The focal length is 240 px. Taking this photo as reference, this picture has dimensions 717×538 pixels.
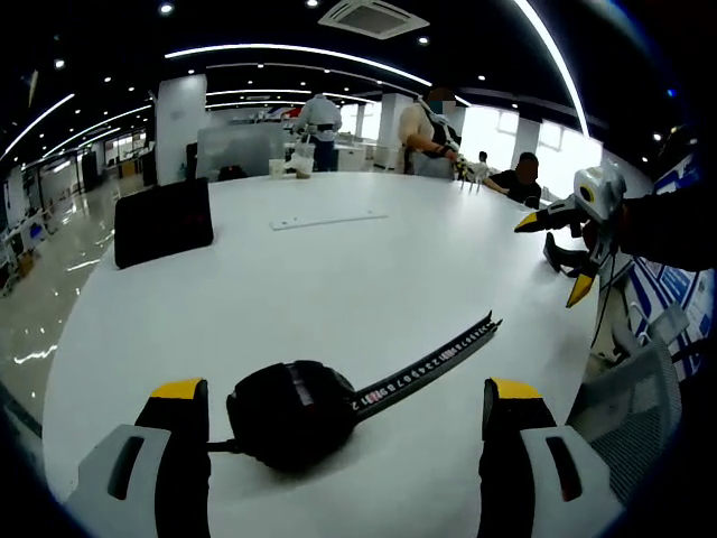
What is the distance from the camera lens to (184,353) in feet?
0.668

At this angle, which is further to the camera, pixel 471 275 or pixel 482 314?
pixel 471 275

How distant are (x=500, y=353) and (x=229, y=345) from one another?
0.332 m

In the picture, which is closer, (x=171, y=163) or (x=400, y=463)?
(x=400, y=463)

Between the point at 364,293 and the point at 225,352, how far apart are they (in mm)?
202

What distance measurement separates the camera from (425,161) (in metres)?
1.386

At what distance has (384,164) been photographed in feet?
17.235

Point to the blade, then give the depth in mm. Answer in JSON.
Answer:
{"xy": [431, 361], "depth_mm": 230}

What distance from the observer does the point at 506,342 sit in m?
0.272

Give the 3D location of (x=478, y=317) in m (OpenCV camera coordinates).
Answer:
(0.186, 0.066, 0.313)

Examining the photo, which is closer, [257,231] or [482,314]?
[482,314]

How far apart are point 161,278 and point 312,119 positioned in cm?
248.7

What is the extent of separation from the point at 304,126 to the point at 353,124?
415.2cm

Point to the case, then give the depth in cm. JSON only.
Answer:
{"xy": [291, 411], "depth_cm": 10.6}

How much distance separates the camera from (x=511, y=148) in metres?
3.912

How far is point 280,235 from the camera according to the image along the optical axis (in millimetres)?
461

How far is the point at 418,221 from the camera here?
62.5cm

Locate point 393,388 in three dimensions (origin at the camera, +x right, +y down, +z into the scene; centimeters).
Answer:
(3.8, 10.8, 20.1)

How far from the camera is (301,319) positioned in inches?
10.95
